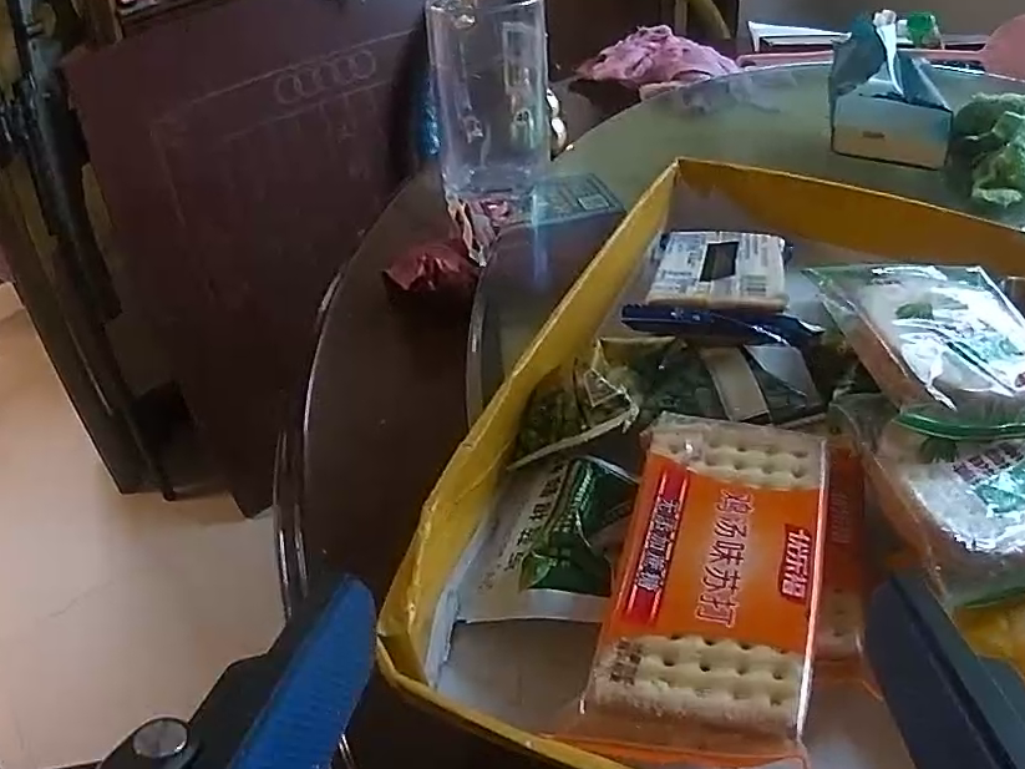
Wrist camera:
Question: Because of the orange cracker pack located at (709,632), which side of the frame is the safe lane, right or left?
Answer: left

Question: If I add a logo on one half, which half keeps it off the orange cracker pack, left or right?
Answer: left

Question: Which side should I shove the shallow yellow cardboard tray located at (813,210) from, right or left, so it slides out of the frame across the closer side edge?
Answer: left

